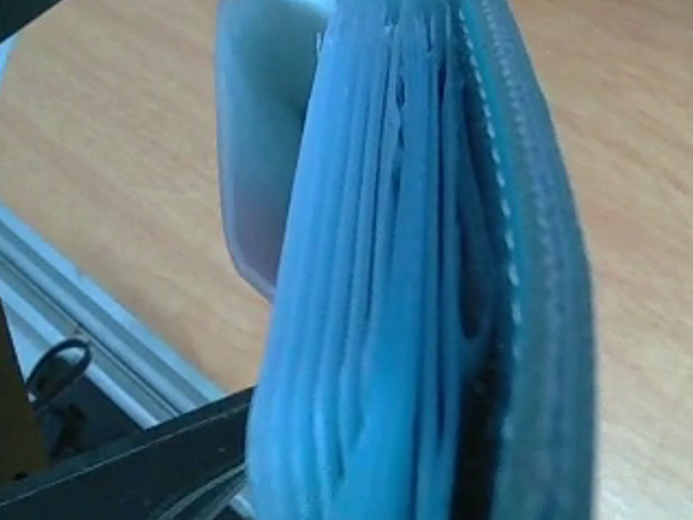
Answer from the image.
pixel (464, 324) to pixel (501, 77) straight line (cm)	2.6
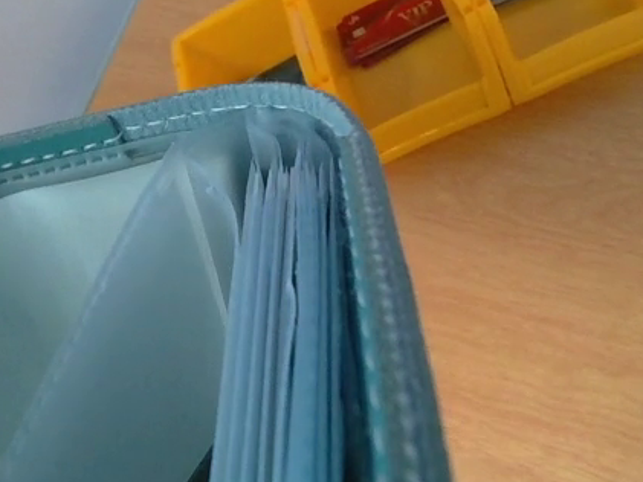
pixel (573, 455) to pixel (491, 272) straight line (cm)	13.0
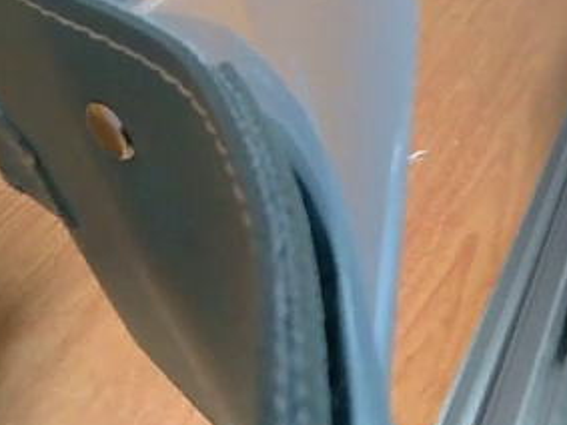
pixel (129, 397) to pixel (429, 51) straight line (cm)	23.8
